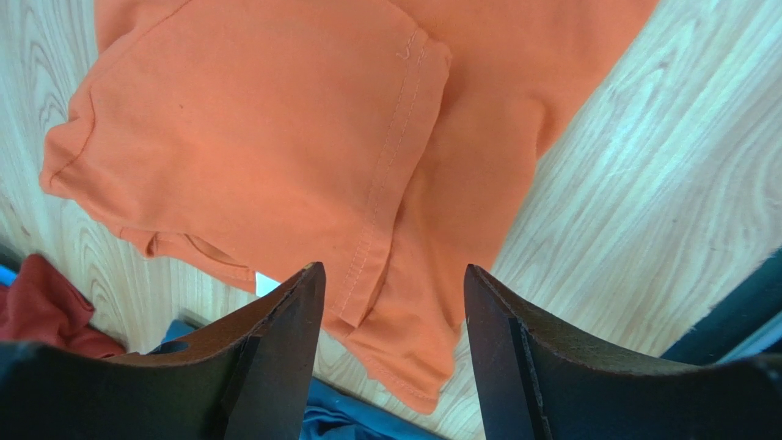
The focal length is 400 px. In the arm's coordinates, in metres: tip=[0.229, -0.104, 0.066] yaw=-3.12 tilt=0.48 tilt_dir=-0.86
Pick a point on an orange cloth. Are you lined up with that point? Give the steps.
Orange cloth: at (272, 145)
Going straight down, the gripper lands at: (432, 209)
Offset right in the picture ≈ -0.082 m
Offset up in the picture ≈ 0.026 m
Picture right, in the arm's axes = (cos(yaw), sin(yaw)) = (cos(-3.12), sin(-3.12)) = (-1.000, -0.022)
Picture up, in the arm's axes = (-sin(yaw), cos(yaw)) = (0.022, -1.000)
Move = offset right × picture right + offset up × picture up = -0.082 × (-1.000, -0.022) + 0.026 × (0.022, -1.000) = (0.083, -0.024) m
New position = tip + move = (0.229, -0.104) + (0.083, -0.024) = (0.312, -0.128) m
Length of the move = √(0.083² + (-0.024)²) = 0.086 m
Lined up (within 0.02 m)? 0.086 ≥ 0.02, so no
